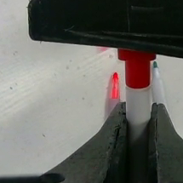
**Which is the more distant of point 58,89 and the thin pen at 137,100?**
Point 58,89

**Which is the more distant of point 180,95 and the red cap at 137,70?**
Point 180,95

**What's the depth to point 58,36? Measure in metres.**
0.106 metres

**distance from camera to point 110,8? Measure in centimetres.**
9.9 centimetres

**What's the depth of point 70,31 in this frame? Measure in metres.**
0.104 metres

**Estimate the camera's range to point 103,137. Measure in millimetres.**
107 millimetres

